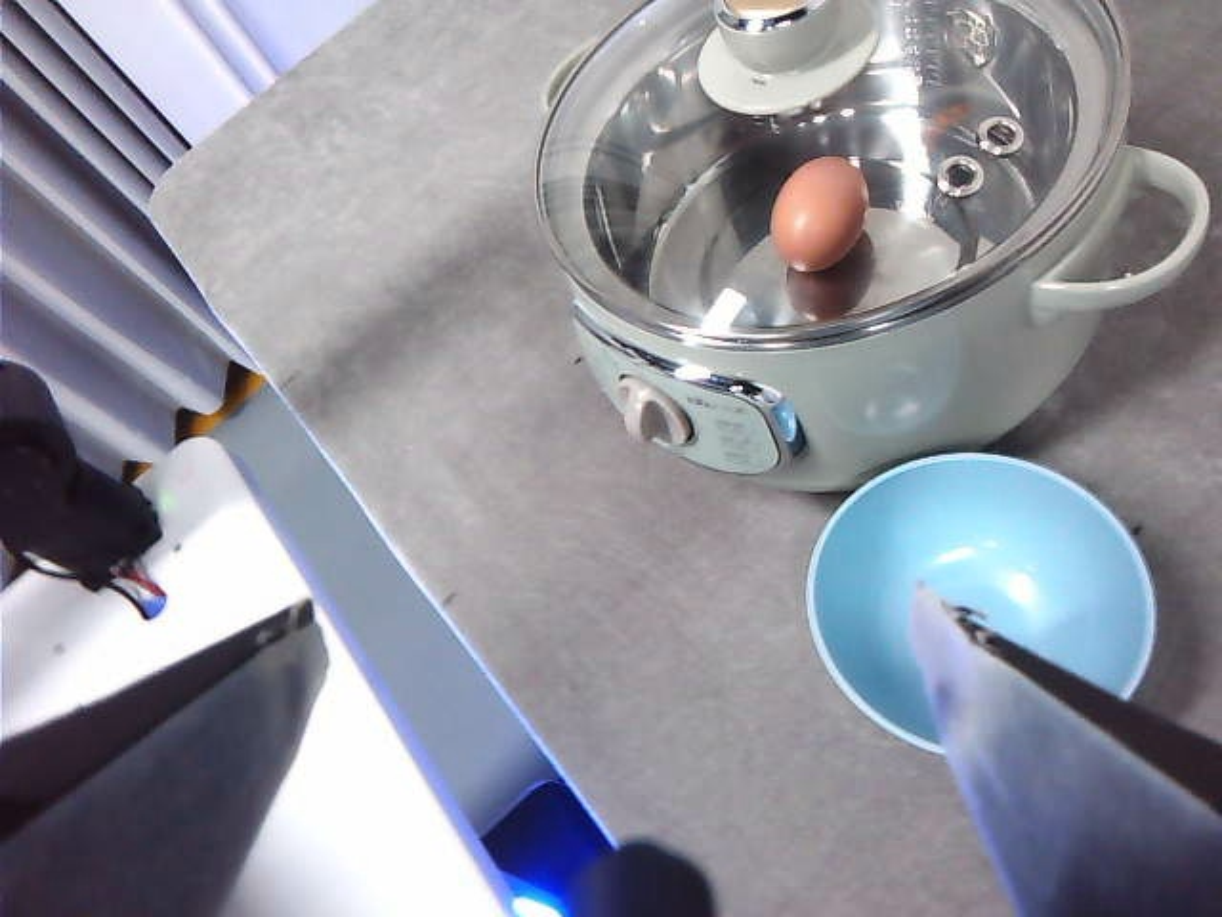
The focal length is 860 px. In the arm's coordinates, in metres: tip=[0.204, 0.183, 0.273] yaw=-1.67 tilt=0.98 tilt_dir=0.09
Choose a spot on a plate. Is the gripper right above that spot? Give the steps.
Plate: pixel (980, 593)
Where the gripper would land: (794, 872)
Gap right in the image ≈ 0.091 m
Gap up in the image ≈ 0.104 m
Image right, in the arm's axes = (cos(yaw), sin(yaw)) = (cos(-1.67), sin(-1.67)) = (-0.099, -0.995)
Image up, in the arm's axes = (-sin(yaw), cos(yaw)) = (0.995, -0.099)
Move = gap right × image right + gap up × image up = 0.091 × (-0.099, -0.995) + 0.104 × (0.995, -0.099) = (0.094, -0.101) m
Goal = tip + move = (0.204, 0.183) + (0.094, -0.101) = (0.298, 0.082) m
Distance to move = √(0.094² + (-0.101)²) = 0.138 m
Lined up (within 0.02 m)? 0.138 ≥ 0.02, so no
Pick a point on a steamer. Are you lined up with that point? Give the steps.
Steamer: pixel (841, 287)
Where the gripper would land: (794, 872)
Gap right in the image ≈ 0.054 m
Gap up in the image ≈ 0.252 m
Image right, in the arm's axes = (cos(yaw), sin(yaw)) = (cos(-1.67), sin(-1.67)) = (-0.099, -0.995)
Image up, in the arm's axes = (-sin(yaw), cos(yaw)) = (0.995, -0.099)
Move = gap right × image right + gap up × image up = 0.054 × (-0.099, -0.995) + 0.252 × (0.995, -0.099) = (0.245, -0.079) m
Goal = tip + move = (0.204, 0.183) + (0.245, -0.079) = (0.449, 0.104) m
Distance to move = √(0.245² + (-0.079)²) = 0.257 m
Lined up (within 0.02 m)? 0.257 ≥ 0.02, so no
